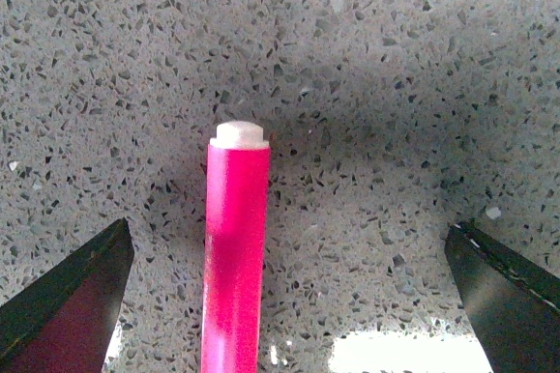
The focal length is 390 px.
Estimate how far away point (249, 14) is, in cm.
9.9
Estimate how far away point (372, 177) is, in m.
0.102
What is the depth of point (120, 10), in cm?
10.2
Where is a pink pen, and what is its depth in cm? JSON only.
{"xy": [238, 153], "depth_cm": 9.1}
